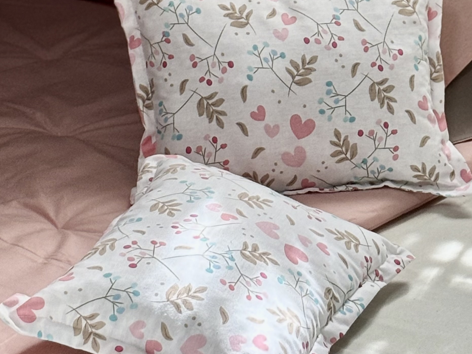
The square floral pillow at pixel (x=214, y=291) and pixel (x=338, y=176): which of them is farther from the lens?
Pixel (x=338, y=176)
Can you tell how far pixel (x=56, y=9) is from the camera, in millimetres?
About 2446 millimetres
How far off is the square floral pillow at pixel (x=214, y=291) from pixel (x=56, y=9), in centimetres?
About 97.6 centimetres
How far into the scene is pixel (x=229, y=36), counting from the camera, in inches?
About 72.4 inches
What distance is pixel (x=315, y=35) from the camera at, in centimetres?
About 185.1 centimetres
